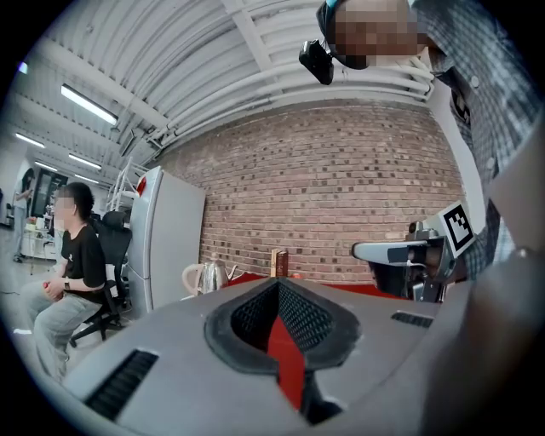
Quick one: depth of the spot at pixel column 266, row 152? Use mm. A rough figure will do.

1159

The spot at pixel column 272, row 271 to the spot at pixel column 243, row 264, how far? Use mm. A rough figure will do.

360

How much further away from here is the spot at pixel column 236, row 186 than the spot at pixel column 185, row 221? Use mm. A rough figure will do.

197

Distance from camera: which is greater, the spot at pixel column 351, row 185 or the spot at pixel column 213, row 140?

spot at pixel column 213, row 140

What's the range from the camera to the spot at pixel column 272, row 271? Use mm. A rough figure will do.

795

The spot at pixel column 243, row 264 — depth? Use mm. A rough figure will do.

1047

